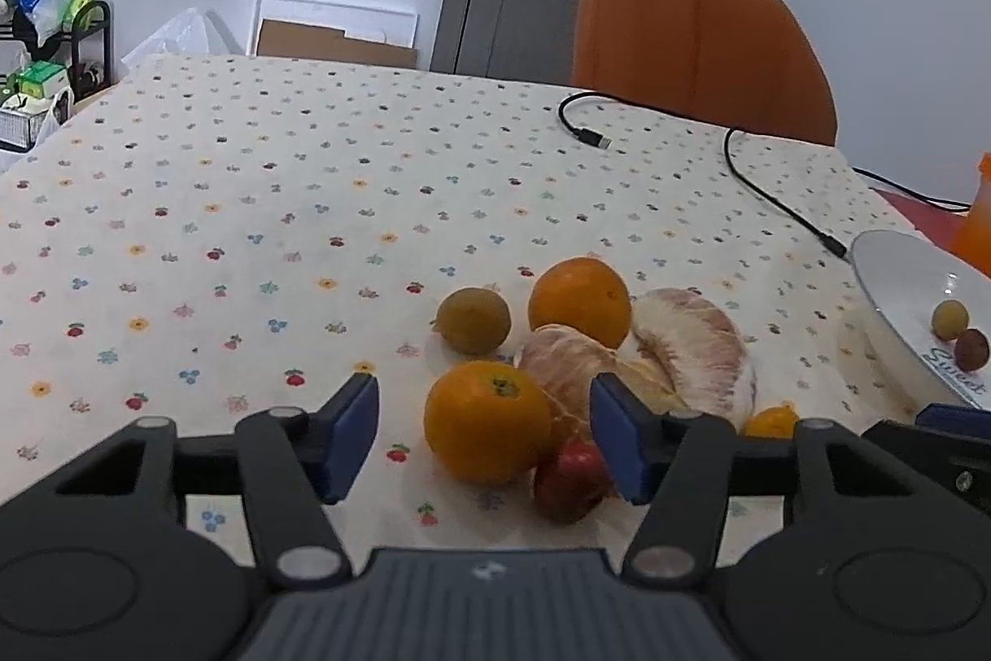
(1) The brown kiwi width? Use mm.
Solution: 28
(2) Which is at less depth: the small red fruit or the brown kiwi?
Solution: small red fruit
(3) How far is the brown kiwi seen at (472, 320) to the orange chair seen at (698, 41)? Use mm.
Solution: 635
